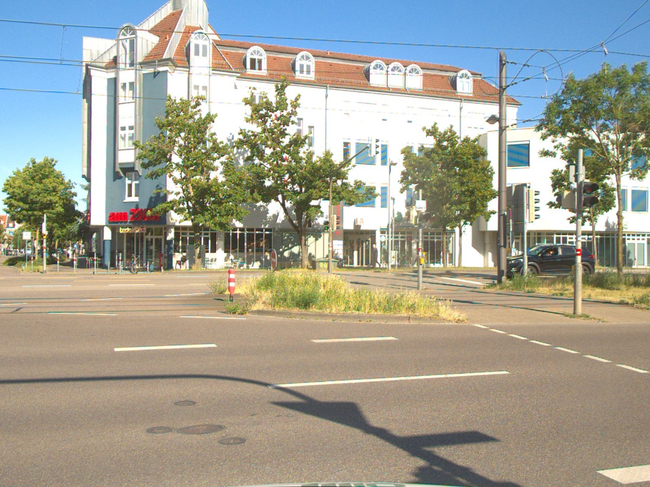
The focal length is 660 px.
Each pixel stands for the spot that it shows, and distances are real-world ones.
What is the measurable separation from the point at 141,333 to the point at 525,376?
6293 millimetres

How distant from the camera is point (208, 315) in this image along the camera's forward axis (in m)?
13.6

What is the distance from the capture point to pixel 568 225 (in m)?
53.2

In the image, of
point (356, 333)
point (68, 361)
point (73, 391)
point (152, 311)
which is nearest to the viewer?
point (73, 391)

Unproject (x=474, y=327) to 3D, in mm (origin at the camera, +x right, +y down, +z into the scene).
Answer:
(2772, 1489, 12187)

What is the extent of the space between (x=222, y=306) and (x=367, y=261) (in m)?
41.3

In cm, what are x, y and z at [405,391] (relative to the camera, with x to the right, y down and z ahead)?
(84, 148, 689)

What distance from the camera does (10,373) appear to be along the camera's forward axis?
7559 mm

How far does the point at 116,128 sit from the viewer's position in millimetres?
47136

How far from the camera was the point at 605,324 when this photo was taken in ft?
42.2

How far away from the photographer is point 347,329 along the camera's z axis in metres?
11.6

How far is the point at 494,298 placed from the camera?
1900cm

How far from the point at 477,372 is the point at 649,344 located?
395 cm

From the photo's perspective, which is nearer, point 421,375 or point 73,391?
point 73,391

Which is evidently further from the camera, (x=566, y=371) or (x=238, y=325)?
(x=238, y=325)

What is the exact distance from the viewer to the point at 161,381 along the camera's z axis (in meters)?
7.23

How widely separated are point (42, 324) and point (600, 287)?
721 inches

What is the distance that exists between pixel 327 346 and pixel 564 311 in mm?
7377

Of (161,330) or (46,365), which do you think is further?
(161,330)

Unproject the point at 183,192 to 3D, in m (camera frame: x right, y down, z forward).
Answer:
(-8.46, -2.91, 39.12)

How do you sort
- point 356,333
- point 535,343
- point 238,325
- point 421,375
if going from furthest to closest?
1. point 238,325
2. point 356,333
3. point 535,343
4. point 421,375

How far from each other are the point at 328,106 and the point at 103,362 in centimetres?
4531

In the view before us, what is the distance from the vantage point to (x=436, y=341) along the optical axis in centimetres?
1045
